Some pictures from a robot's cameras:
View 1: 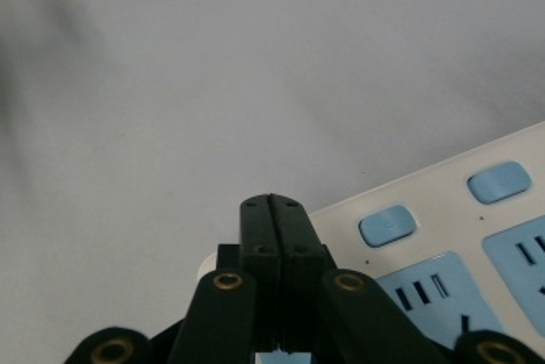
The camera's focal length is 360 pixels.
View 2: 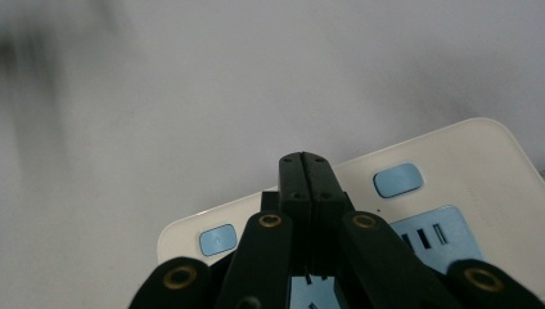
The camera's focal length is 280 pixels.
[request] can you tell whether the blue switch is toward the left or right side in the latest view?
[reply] Right
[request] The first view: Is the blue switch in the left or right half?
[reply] Right
